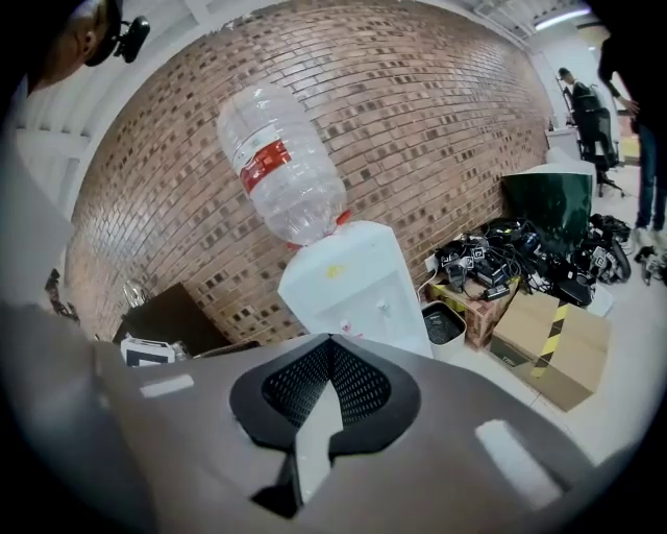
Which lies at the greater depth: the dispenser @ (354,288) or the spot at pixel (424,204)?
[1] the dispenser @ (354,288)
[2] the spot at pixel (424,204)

[2] the spot at pixel (424,204)

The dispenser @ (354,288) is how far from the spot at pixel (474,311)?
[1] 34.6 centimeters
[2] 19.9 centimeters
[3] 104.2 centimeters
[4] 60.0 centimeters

[4] 60.0 centimeters

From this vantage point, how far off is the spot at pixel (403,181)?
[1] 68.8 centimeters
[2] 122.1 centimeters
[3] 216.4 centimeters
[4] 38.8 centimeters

[1] 68.8 centimeters

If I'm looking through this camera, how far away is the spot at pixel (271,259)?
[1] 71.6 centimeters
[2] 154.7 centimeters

[1] 71.6 centimeters

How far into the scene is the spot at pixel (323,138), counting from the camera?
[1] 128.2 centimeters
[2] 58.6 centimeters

[2] 58.6 centimeters

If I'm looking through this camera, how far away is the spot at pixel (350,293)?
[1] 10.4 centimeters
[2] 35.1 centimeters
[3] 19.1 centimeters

[2] 35.1 centimeters

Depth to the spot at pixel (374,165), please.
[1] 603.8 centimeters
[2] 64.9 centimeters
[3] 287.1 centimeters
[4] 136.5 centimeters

[2] 64.9 centimeters

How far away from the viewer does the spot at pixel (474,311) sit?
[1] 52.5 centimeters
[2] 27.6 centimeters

[1] 52.5 centimeters

